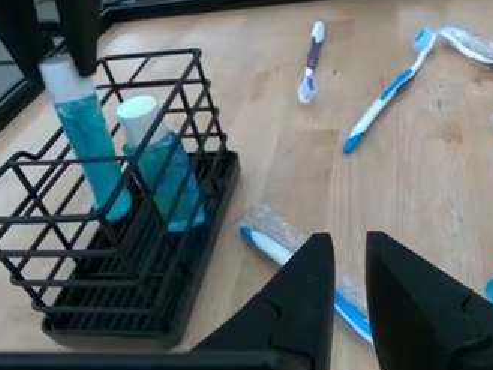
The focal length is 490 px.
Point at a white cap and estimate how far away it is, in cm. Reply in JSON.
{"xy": [71, 86], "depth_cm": 23.9}
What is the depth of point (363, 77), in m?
0.450
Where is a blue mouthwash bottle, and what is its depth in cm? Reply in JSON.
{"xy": [137, 113], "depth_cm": 25.8}
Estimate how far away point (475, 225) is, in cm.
29.0
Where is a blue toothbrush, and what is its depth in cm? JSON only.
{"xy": [423, 44], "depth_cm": 46.3}
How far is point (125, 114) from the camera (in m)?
0.259
